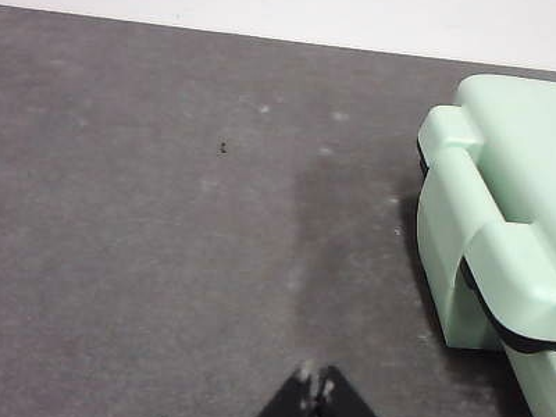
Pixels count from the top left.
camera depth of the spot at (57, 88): 52.2 cm.
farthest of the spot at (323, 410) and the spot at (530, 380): The spot at (530, 380).
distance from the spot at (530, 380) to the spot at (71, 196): 27.7 cm.
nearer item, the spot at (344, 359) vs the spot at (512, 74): The spot at (344, 359).
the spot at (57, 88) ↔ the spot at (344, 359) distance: 35.0 cm.
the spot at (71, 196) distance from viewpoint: 38.8 cm.
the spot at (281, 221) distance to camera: 38.8 cm.
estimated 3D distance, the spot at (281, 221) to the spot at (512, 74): 43.2 cm.
